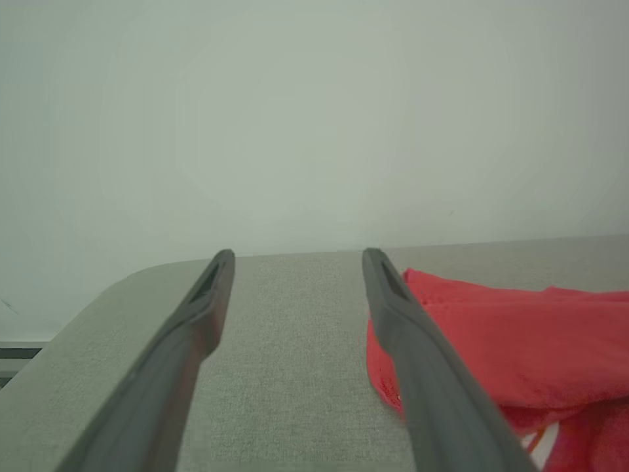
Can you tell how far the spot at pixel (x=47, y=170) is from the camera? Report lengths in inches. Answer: 24.1in, roughly.
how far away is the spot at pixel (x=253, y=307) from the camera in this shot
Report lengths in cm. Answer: It's 36.9cm away.
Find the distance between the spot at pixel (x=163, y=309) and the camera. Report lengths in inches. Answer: 15.2in from the camera.
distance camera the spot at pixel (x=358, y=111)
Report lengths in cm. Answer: 58.6cm.
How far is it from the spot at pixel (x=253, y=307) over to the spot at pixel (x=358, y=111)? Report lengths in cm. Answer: Approximately 40.7cm.
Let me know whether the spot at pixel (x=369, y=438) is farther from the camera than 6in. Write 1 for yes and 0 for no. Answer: 1
